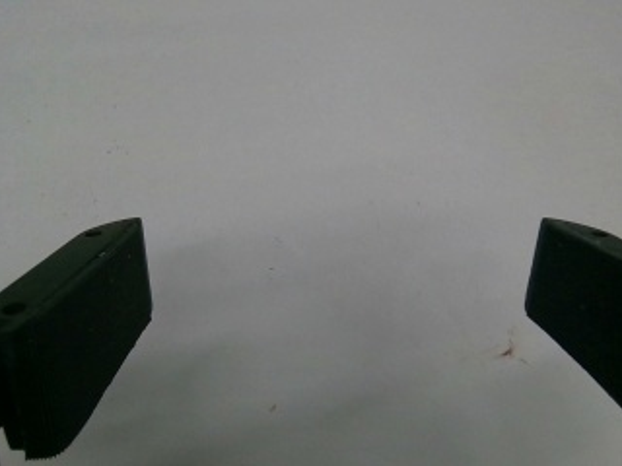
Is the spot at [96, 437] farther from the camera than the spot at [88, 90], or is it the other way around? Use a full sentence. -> Of the spot at [96, 437] and the spot at [88, 90], the more distant from the viewpoint is the spot at [88, 90].
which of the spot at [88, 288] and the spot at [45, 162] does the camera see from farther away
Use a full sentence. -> In this photo, of the spot at [88, 288] and the spot at [45, 162], the more distant one is the spot at [45, 162].
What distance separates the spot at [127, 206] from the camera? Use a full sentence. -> Looking through the camera, the spot at [127, 206] is about 140 millimetres away.
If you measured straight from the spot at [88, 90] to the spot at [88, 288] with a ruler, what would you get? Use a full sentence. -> The spot at [88, 288] lies at a distance from the spot at [88, 90] of about 123 millimetres.
